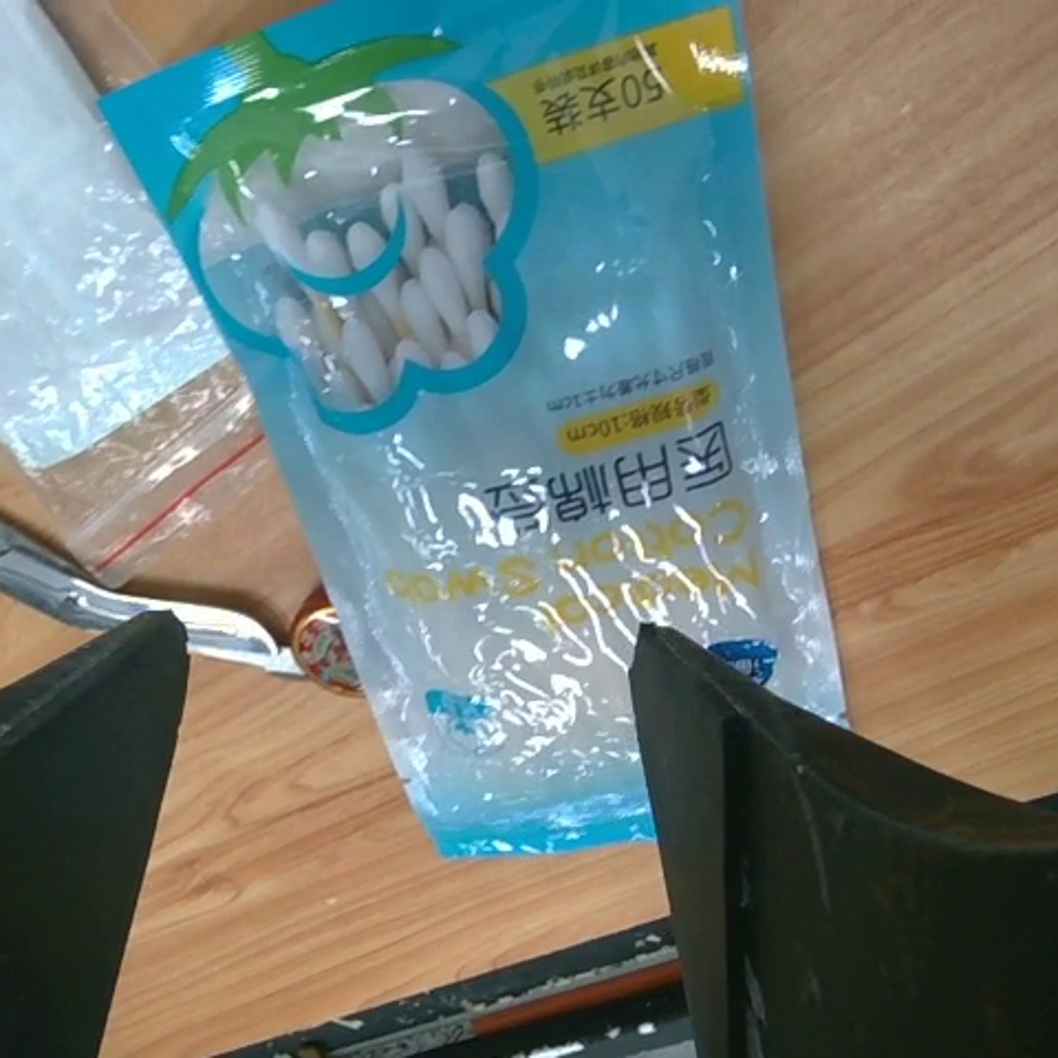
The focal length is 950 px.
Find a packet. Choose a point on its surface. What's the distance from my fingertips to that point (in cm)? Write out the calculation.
Where the fingertips would meet: at (404, 638), depth ≈ 14.9 cm
Packet: at (455, 175), depth ≈ 14.0 cm
Forward = object depth - fingertip depth = 14.0 - 14.9 = -0.9 cm
Right of the fingertips ≈ 0.8 cm
Down from the fingertips ≈ -7.0 cm
Total distance = √(forward² + right² + down²) = √((-0.9)² + 0.8² + (-7.0)²) = 7.1 cm
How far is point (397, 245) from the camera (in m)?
0.15
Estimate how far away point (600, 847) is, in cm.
22.0
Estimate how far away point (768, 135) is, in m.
0.14
